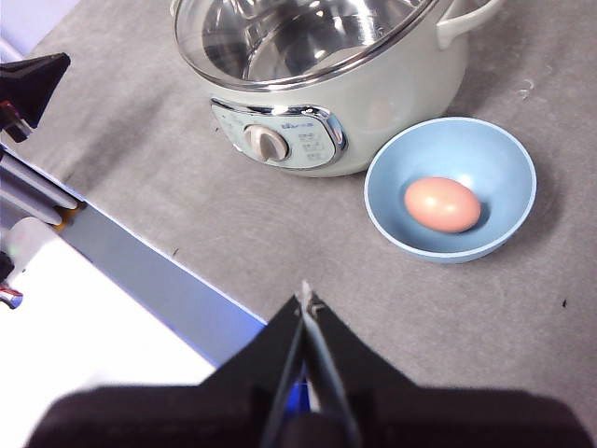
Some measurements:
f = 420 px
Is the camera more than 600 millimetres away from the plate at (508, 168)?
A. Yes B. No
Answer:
B
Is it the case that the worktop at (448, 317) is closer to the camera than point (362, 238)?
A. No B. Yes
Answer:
B
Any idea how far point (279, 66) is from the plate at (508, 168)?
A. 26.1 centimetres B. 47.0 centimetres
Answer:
A
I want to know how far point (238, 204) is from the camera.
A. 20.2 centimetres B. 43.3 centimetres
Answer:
B
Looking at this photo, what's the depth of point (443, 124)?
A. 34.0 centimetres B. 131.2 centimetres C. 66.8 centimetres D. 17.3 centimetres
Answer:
A
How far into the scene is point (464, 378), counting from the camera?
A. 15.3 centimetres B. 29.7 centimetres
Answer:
B
